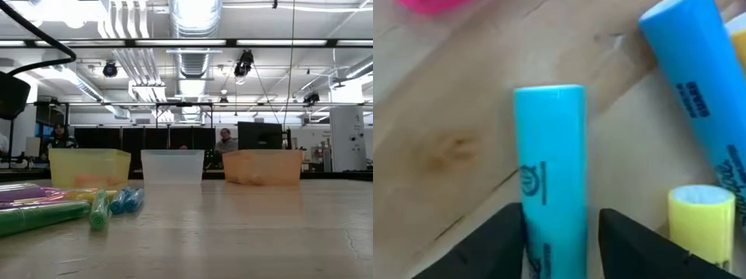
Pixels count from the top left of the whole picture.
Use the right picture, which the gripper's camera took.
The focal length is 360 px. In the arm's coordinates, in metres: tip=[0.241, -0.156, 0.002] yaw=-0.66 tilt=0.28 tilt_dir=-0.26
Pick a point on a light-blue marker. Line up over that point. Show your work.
Light-blue marker: at (549, 179)
Going straight down, the gripper lands at: (558, 222)
Offset right in the image ≈ -0.008 m
Offset up in the image ≈ 0.019 m
Image right, in the arm's axes = (cos(yaw), sin(yaw)) = (cos(-0.66), sin(-0.66)) = (0.790, -0.613)
Image up, in the arm's axes = (-sin(yaw), cos(yaw)) = (0.613, 0.790)
Move = offset right · image right + offset up · image up = -0.008 · (0.790, -0.613) + 0.019 · (0.613, 0.790) = (0.005, 0.020) m
New position = tip + move = (0.241, -0.156) + (0.005, 0.020) = (0.246, -0.136) m
Distance to move = √(0.005² + 0.020²) = 0.021 m
Lined up before moving (within 0.02 m)? 0.021 ≥ 0.02, so no
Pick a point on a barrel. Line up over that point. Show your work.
Barrel: at (555, 251)
Going straight down, the gripper lands at: (558, 222)
Offset right in the image ≈ -0.007 m
Offset up in the image ≈ -0.001 m
Image right, in the arm's axes = (cos(yaw), sin(yaw)) = (cos(-0.66), sin(-0.66)) = (0.790, -0.613)
Image up, in the arm's axes = (-sin(yaw), cos(yaw)) = (0.613, 0.790)
Move = offset right · image right + offset up · image up = -0.007 · (0.790, -0.613) + (-0.001) · (0.613, 0.790) = (-0.006, 0.004) m
New position = tip + move = (0.241, -0.156) + (-0.006, 0.004) = (0.235, -0.152) m
Distance to move = √((-0.006)² + 0.004²) = 0.007 m
Lined up before moving (within 0.02 m)? 0.007 < 0.02, so yes
